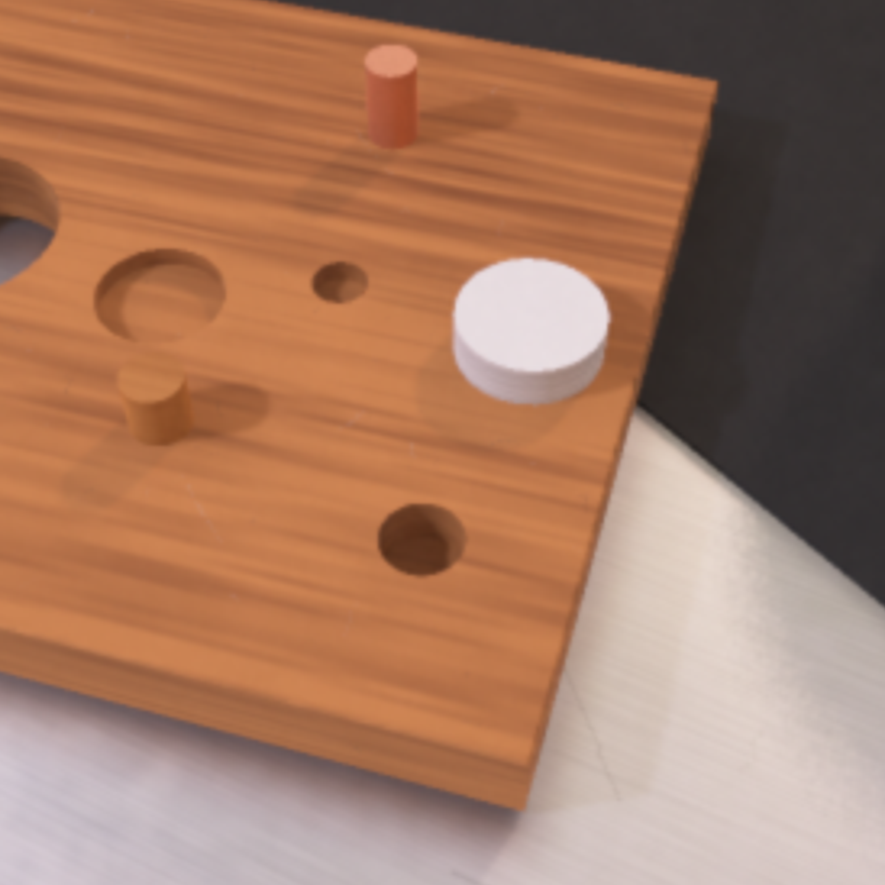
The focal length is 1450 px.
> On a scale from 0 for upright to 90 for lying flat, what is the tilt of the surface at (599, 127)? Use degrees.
90
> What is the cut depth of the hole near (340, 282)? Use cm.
0.5
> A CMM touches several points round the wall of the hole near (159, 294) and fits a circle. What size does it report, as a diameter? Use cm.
2.6
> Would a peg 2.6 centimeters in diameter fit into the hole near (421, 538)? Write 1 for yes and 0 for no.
0
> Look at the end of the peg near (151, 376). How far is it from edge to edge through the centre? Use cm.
1.2
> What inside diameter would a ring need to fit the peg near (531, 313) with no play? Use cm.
2.8
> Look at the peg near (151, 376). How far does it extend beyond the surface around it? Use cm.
1.2
